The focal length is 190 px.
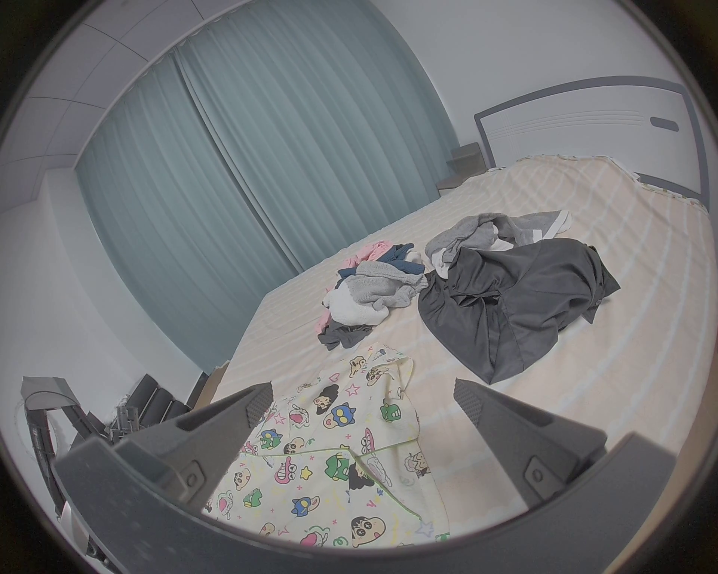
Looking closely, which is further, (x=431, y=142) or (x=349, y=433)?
(x=431, y=142)

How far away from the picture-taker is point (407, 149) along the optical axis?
131.0 cm

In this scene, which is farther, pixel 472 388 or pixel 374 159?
pixel 374 159

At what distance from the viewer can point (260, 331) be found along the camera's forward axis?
83.6cm

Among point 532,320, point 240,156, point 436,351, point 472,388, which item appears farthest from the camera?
point 240,156

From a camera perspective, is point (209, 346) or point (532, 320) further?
point (209, 346)

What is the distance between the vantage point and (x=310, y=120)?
1.095m

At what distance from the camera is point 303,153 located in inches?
46.47

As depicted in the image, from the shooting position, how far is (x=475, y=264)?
15.06 inches

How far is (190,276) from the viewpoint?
1321mm

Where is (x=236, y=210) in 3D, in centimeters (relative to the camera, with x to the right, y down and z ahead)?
(-90.7, -56.8, 122.9)

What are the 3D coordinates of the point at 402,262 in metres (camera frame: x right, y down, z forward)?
(0.119, -0.069, 0.520)

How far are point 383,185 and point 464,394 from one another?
155.2 cm

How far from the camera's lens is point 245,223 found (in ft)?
4.205

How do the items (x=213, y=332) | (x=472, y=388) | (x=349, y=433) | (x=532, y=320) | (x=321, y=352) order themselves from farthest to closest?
(x=213, y=332), (x=321, y=352), (x=349, y=433), (x=532, y=320), (x=472, y=388)

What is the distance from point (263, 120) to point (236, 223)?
2.575 ft

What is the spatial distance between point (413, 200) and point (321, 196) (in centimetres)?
73.6

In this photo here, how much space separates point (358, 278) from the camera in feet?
1.720

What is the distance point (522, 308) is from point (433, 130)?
1.746 meters

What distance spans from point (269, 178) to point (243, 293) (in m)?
0.944

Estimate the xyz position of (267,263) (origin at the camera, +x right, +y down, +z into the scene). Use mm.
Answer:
(-718, -189, 1442)

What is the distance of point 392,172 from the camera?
1.355m

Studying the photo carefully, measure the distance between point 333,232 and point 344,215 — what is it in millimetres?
157
